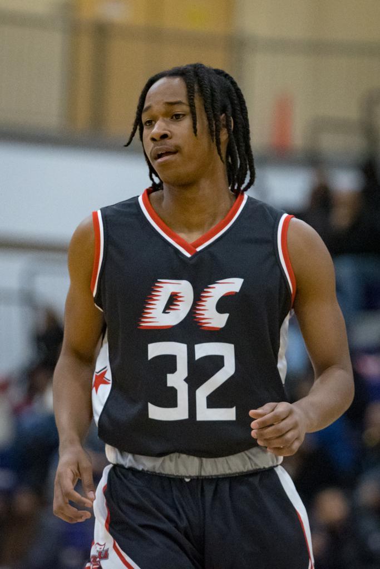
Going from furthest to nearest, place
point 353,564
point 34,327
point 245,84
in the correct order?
1. point 245,84
2. point 34,327
3. point 353,564

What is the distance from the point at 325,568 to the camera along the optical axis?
1348cm

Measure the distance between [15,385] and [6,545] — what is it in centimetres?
403

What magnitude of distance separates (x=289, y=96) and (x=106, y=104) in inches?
91.2

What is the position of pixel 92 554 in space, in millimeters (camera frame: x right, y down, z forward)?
(-305, 848, 6099)

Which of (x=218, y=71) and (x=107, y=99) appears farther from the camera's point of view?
(x=107, y=99)

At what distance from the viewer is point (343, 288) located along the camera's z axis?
18060 mm

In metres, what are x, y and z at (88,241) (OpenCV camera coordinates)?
(-0.33, -0.14, 6.40)

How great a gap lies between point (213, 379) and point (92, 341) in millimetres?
741

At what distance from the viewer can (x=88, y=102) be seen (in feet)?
81.6

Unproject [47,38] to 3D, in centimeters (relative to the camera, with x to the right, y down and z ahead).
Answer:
(-177, -304, 2403)

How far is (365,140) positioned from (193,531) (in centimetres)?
1803

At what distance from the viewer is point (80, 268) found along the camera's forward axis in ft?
21.0

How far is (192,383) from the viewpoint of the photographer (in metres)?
6.02

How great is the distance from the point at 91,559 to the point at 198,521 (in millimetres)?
383

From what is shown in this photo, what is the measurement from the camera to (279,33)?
1012 inches

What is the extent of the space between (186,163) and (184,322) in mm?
581

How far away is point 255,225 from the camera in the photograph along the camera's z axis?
21.0 feet

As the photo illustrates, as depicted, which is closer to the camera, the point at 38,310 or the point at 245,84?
the point at 38,310

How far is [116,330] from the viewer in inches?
248

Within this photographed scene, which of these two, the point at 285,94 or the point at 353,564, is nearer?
the point at 353,564

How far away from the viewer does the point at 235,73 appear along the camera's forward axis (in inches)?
932

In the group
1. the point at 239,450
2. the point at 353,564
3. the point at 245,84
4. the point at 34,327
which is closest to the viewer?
the point at 239,450
